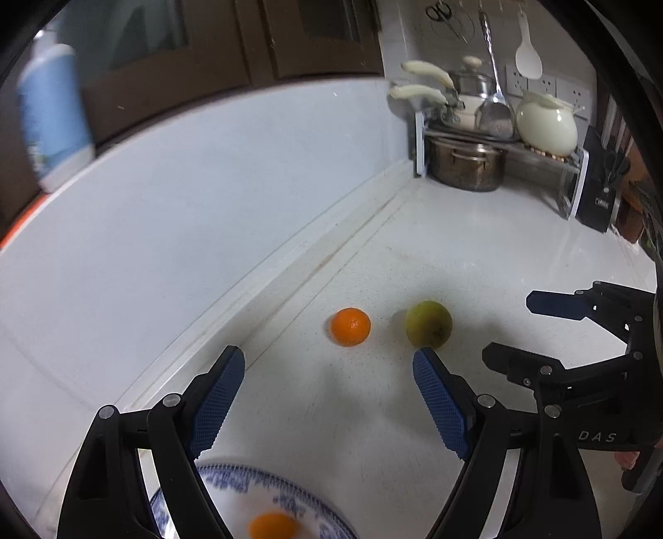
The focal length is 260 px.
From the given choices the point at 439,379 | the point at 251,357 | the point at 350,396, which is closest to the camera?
the point at 439,379

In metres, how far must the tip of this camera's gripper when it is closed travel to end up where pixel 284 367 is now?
0.139

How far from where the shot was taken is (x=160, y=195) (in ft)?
0.563

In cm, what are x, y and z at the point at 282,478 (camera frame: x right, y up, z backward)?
(-3.9, -16.6, -16.5)

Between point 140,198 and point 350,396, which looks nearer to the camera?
point 140,198

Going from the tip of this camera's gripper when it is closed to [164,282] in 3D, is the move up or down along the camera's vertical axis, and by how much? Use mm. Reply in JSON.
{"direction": "up", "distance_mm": 34}

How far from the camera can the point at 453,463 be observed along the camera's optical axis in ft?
0.500

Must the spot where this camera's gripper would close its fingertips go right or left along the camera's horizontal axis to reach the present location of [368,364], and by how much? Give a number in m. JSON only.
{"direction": "right", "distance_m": 0.039}

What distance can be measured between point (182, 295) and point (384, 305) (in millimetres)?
221

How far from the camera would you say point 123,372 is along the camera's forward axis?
179 mm

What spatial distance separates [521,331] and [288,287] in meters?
0.295

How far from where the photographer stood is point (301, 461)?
0.581 feet

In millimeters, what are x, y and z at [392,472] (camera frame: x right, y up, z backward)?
(52, -155, -159)

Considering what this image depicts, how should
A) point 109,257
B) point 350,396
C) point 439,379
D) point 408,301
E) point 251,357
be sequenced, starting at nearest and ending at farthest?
1. point 439,379
2. point 109,257
3. point 350,396
4. point 251,357
5. point 408,301

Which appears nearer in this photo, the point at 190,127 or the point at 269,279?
the point at 190,127

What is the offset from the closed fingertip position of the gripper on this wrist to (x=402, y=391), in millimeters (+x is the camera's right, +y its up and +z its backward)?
(69, -67, -82)

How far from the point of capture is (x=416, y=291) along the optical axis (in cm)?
30.0

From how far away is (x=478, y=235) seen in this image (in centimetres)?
36.4

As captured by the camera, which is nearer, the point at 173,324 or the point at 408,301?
the point at 173,324

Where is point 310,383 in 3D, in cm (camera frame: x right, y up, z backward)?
(-1.7, -9.9, -23.3)

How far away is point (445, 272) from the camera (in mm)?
315

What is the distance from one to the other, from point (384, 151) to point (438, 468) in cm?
49.9

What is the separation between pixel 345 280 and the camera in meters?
0.331

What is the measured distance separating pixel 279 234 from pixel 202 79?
0.223 metres

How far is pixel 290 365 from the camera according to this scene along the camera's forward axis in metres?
0.250

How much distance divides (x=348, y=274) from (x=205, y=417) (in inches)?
11.19

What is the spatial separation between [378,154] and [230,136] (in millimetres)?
311
